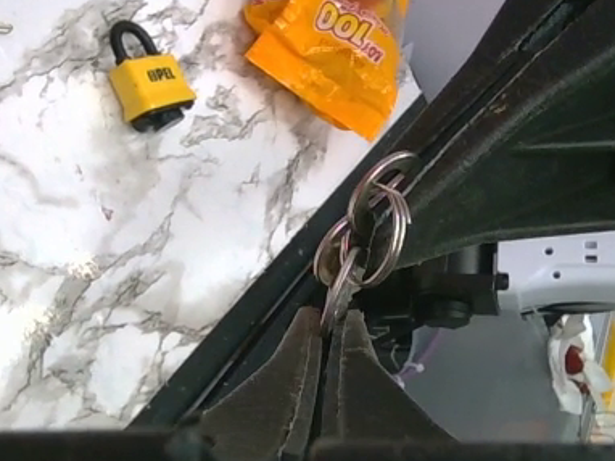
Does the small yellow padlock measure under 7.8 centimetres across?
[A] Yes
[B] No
[A]

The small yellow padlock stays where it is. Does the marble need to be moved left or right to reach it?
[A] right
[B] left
[A]

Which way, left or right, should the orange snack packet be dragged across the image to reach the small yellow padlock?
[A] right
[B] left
[B]

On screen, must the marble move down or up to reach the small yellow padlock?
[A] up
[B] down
[A]

